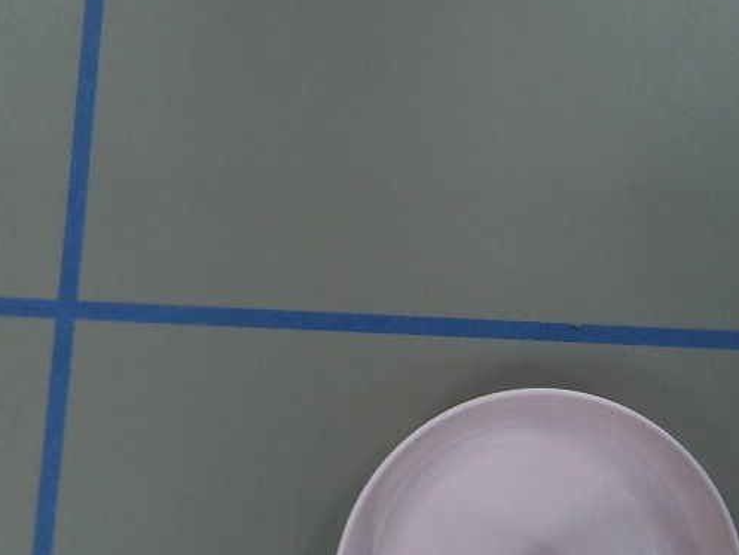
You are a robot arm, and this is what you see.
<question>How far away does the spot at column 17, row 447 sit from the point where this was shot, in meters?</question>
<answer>0.357 meters</answer>
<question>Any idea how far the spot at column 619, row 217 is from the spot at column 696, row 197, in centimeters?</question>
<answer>4.5 centimeters</answer>
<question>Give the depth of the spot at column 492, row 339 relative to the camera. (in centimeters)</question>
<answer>36.8 centimeters</answer>
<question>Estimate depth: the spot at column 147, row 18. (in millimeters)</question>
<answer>379 millimeters</answer>
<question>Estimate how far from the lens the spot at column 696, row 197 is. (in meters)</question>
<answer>0.377 meters</answer>
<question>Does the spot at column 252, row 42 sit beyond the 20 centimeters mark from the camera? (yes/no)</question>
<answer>yes</answer>
